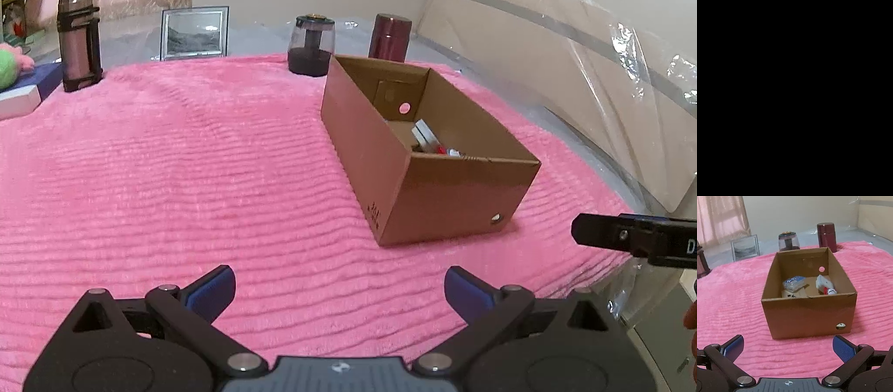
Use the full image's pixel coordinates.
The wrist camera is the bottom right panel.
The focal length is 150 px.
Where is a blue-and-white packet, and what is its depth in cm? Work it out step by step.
Location: (794, 282)
Opposite edges: (784, 289), (805, 279)
Size in pixels = √((805 − 784)² + (289 − 279)²) = 23 px
Actual size ≈ 8.8 cm
Distance from the camera = focal length × actual size ÷ size in pixels = 150 × 8.8 ÷ 23 = 57.4 cm
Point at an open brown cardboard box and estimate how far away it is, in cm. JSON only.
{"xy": [809, 316], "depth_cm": 34.1}
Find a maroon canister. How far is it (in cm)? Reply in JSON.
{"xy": [827, 237], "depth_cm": 82.3}
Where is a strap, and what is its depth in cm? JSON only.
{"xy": [697, 260], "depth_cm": 90.7}
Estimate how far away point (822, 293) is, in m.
0.527
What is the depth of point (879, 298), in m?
0.448
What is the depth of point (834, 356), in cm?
31.8
